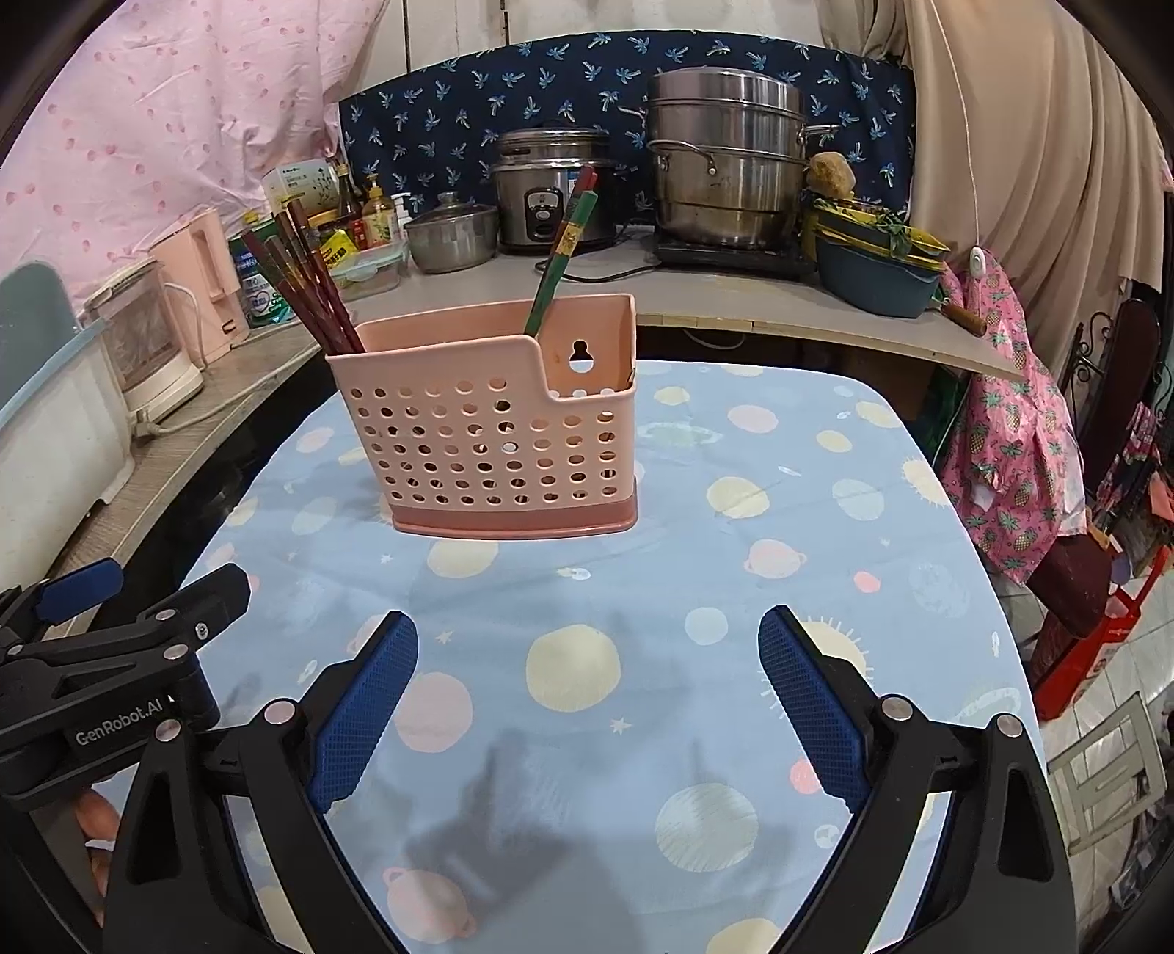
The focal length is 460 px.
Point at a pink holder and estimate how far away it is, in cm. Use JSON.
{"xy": [491, 432], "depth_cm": 25.9}
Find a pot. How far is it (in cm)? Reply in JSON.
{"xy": [454, 236], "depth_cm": 71.8}
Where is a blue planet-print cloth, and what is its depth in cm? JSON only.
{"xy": [588, 773], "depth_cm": 19.3}
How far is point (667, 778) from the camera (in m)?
0.188
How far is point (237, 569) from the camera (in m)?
0.123
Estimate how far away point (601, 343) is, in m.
0.282
